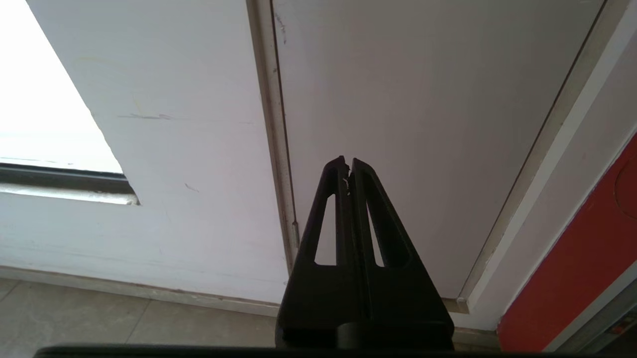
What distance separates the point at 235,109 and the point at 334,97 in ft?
0.659

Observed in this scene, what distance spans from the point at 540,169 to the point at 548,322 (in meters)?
0.365

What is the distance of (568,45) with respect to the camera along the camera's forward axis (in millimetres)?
511

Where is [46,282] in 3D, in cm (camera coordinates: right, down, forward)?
(-114.1, 41.7, 133.7)

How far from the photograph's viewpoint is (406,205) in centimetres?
79.0

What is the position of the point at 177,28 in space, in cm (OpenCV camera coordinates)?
(-24.8, -26.9, 55.8)

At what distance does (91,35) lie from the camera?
59.0 cm

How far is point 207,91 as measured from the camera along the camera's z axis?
633 millimetres

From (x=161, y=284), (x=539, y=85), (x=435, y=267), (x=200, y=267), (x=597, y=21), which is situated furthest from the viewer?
(x=161, y=284)

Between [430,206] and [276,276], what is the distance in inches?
21.52

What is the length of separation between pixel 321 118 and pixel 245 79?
0.168 metres

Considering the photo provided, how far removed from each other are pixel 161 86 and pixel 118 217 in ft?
1.726

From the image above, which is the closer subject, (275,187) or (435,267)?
(275,187)

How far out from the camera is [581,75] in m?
0.536

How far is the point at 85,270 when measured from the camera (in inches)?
48.60

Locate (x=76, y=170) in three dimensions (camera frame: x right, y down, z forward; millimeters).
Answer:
(-730, -36, 961)

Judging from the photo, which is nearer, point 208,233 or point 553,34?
point 553,34

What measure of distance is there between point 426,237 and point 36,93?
1055 mm

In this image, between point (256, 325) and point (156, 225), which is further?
point (256, 325)

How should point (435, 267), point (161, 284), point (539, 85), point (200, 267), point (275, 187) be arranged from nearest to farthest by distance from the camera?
point (539, 85)
point (275, 187)
point (435, 267)
point (200, 267)
point (161, 284)

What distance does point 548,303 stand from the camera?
2.435 feet

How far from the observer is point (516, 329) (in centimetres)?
87.2

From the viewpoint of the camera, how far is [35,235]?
1121 mm
